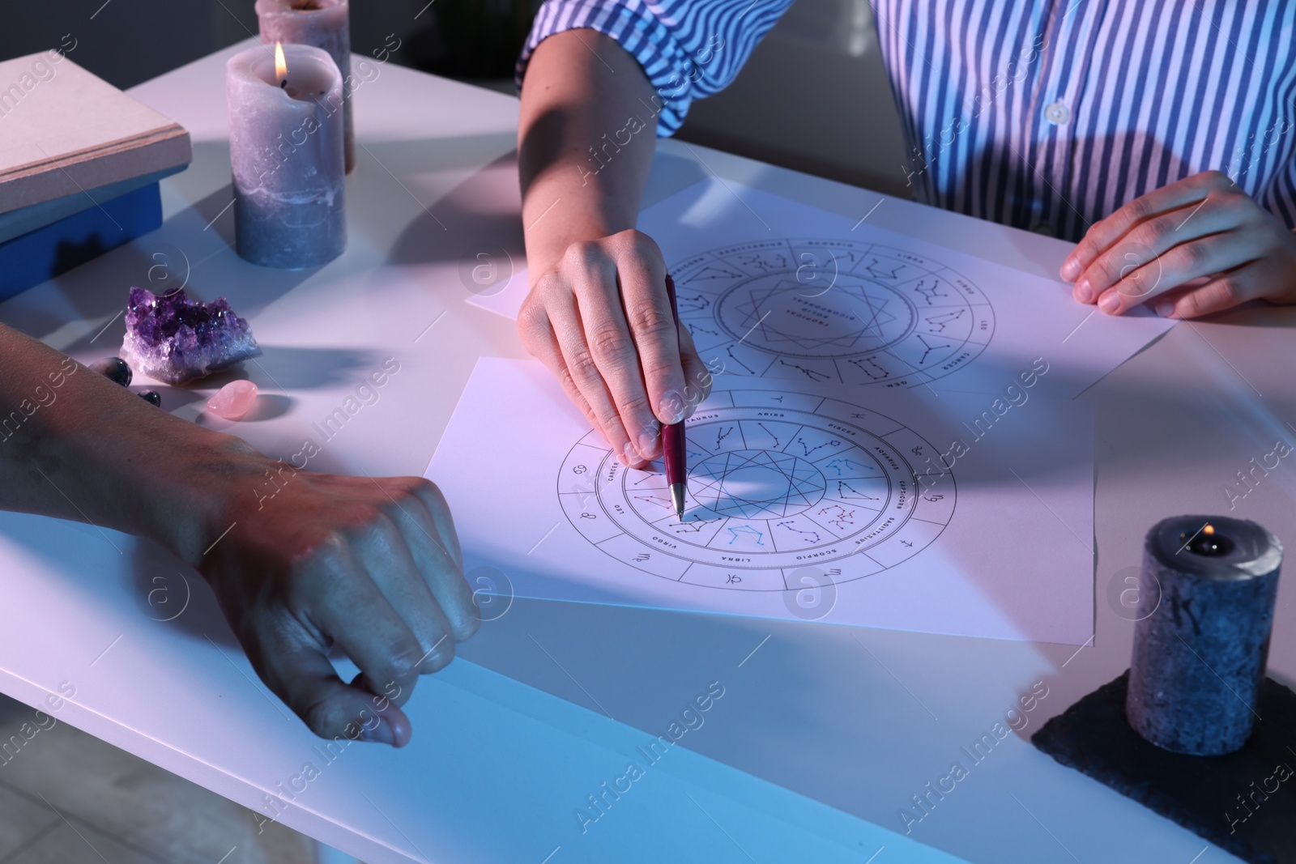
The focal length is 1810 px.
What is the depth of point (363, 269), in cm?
95.8
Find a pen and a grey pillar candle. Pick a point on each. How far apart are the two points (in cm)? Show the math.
Pen: pixel (674, 434), depth ≈ 79.4 cm
Grey pillar candle: pixel (1203, 632), depth ≈ 64.4 cm
Difference across the image ≈ 19.9 cm
Depth difference = 79.4 − 64.4 = 15.0 cm
Straight-line distance = √(difference across the image² + depth difference²) = √(19.9² + 15.0²) = 24.9 cm
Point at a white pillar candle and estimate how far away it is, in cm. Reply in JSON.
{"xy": [285, 157], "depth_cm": 92.1}
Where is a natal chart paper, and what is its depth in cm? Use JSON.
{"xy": [863, 298], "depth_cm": 93.6}
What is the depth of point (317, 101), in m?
0.91
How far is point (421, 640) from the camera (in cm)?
70.5
